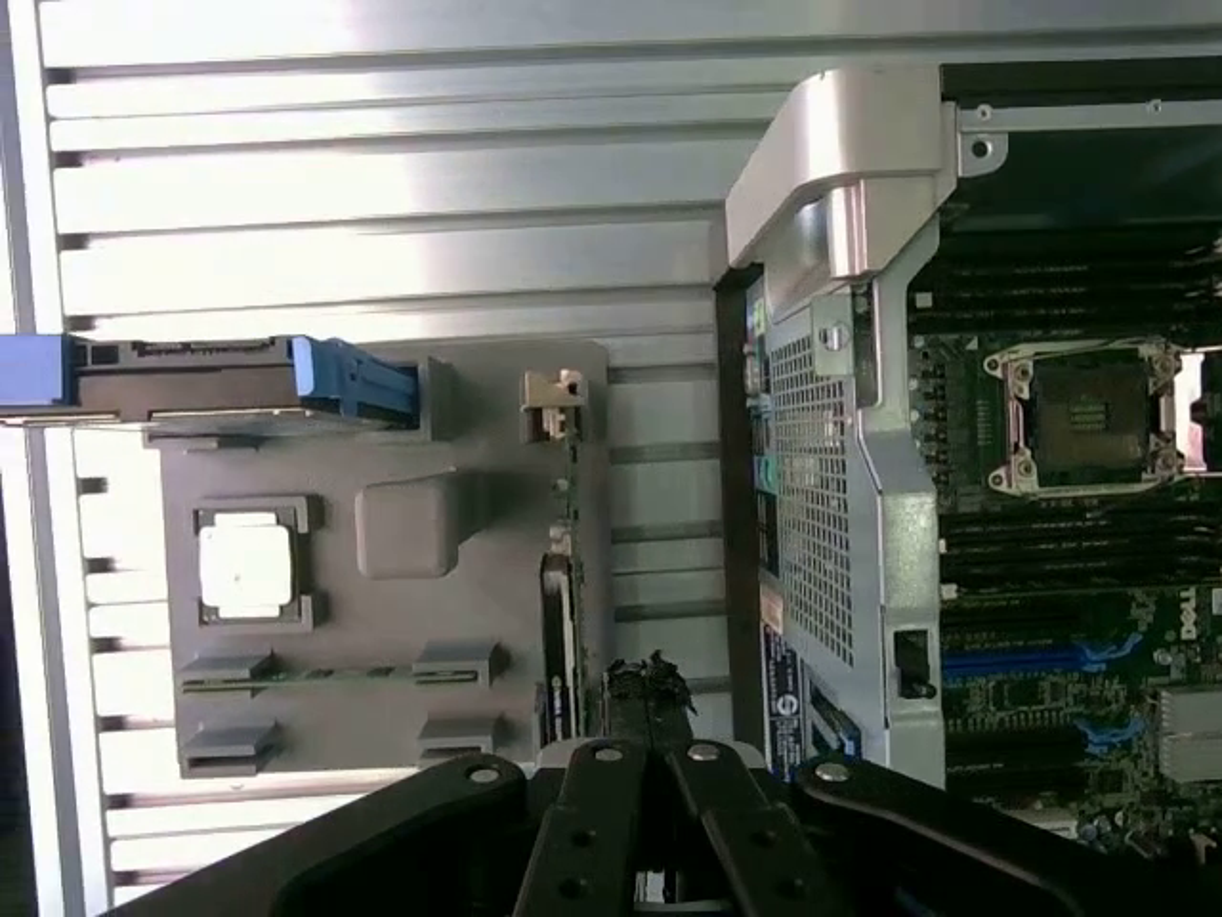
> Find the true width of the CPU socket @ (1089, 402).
8.2 centimetres
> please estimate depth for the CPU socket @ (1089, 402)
36.1 centimetres
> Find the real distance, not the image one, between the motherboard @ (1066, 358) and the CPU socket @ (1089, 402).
2.4 centimetres
